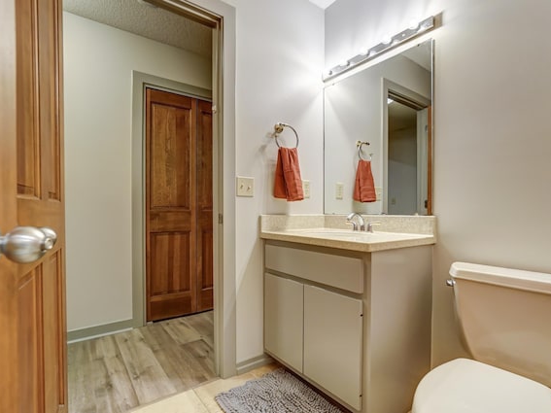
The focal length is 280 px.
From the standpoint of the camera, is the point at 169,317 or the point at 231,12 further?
the point at 169,317

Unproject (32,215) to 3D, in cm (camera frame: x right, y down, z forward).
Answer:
(-52, 2, 61)

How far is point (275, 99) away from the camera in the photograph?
6.00 ft

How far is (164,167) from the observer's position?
2.46 metres

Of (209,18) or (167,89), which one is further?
(167,89)

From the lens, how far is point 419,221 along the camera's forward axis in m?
1.51

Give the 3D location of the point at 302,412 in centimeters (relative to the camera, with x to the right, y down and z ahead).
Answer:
(13, 96, 132)

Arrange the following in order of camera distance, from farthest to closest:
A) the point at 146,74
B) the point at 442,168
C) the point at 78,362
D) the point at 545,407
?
1. the point at 146,74
2. the point at 78,362
3. the point at 442,168
4. the point at 545,407

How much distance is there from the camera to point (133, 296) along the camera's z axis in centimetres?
231

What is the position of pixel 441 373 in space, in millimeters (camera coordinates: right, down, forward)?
(565, 568, 959)

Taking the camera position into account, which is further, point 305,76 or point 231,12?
point 305,76

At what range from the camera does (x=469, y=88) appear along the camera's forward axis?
4.37 ft

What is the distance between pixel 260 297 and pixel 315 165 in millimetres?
977

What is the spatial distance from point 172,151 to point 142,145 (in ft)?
0.81

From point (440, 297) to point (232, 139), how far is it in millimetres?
1389

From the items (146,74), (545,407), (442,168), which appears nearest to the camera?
(545,407)

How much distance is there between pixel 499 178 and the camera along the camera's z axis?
1.24 metres

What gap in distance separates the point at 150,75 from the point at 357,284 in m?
2.32

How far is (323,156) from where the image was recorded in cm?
208

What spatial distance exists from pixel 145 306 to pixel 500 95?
2.70m

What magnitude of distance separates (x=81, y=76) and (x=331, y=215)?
6.93ft

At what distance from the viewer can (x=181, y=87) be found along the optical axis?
8.32 ft

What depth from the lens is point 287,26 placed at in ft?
6.19
